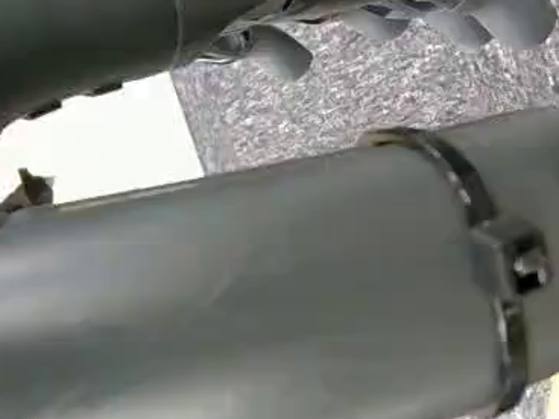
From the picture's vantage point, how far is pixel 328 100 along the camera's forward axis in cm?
83.2

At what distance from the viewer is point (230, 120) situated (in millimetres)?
1007

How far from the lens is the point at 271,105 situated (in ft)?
3.02

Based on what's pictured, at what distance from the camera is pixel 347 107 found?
0.81 m

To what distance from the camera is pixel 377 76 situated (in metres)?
0.76

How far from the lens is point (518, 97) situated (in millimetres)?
617
